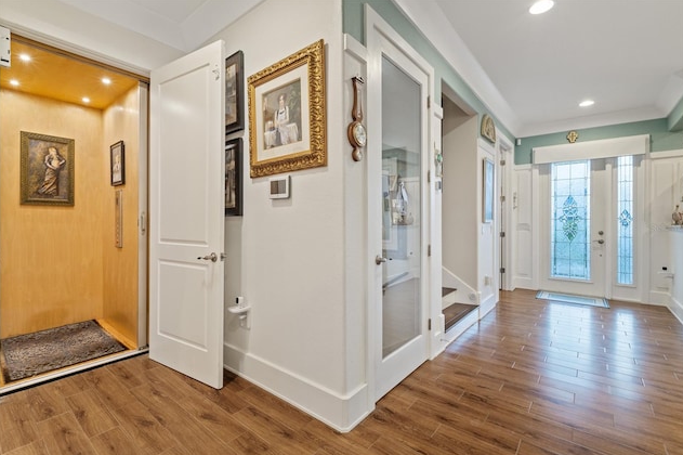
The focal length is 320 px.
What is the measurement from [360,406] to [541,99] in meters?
4.52

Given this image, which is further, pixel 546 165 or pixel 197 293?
pixel 546 165

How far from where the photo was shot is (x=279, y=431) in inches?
67.9

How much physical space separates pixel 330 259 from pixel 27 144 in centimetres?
352

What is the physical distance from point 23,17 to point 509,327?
4776 mm

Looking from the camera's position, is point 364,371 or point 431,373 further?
point 431,373

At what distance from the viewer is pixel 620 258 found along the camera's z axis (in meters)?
4.78

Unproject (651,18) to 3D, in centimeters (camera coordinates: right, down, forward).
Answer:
(255, -172, 261)

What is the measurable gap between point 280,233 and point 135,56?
6.38 ft

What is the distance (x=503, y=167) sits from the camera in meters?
5.14

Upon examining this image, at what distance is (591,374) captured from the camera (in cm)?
241

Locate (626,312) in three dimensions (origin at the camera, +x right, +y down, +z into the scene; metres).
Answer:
(3.69, 1.10, 4.10)

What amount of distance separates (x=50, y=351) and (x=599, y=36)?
5600 mm

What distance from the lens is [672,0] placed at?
238cm

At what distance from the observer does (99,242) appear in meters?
3.64

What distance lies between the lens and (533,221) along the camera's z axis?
17.7 feet

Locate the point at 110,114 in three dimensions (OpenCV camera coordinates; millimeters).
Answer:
(-2469, -1212, 3398)

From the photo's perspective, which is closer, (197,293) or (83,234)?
(197,293)

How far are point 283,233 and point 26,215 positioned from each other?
119 inches

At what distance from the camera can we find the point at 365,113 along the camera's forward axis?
1.91 m

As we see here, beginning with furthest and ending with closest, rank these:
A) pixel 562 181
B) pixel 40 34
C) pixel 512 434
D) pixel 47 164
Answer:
pixel 562 181 → pixel 47 164 → pixel 40 34 → pixel 512 434

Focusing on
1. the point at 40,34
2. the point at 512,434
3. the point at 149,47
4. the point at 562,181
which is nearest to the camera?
the point at 512,434

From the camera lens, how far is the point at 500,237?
5.23 meters
